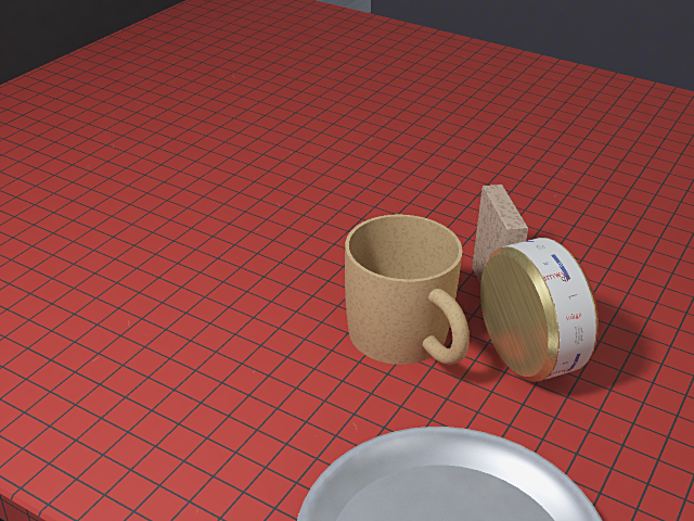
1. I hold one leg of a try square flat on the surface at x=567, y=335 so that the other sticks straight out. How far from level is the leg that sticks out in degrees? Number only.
17
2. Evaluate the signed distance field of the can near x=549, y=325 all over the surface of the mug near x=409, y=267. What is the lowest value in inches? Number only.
0.6
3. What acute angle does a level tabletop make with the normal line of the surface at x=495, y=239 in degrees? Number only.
0
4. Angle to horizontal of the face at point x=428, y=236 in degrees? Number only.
89
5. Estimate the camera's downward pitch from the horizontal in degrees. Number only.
36
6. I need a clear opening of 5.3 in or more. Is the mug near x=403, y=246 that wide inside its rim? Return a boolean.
false
